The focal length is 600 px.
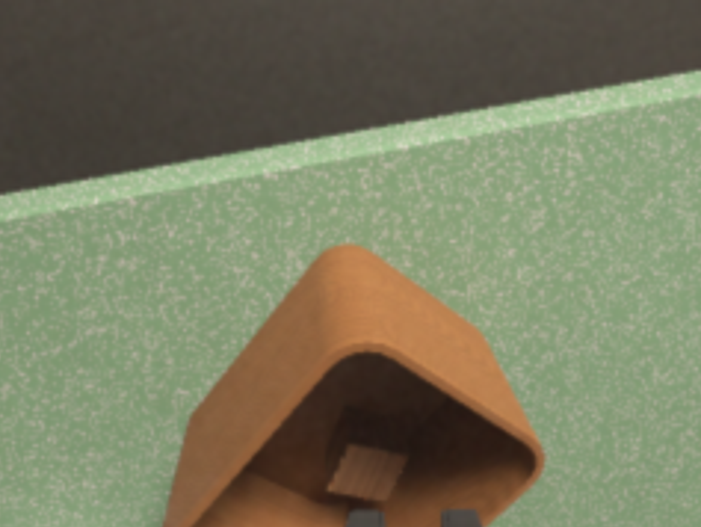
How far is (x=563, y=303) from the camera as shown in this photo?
245 millimetres

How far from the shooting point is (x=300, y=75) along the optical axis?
1.06m

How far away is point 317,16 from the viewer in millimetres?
1027

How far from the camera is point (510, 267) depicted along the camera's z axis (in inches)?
9.33

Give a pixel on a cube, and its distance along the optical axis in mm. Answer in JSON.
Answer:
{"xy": [365, 454], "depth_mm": 232}

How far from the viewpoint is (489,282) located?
0.24m

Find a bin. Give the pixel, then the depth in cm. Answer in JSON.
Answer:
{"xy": [288, 469], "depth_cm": 26.5}

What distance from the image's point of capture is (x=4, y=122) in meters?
1.06
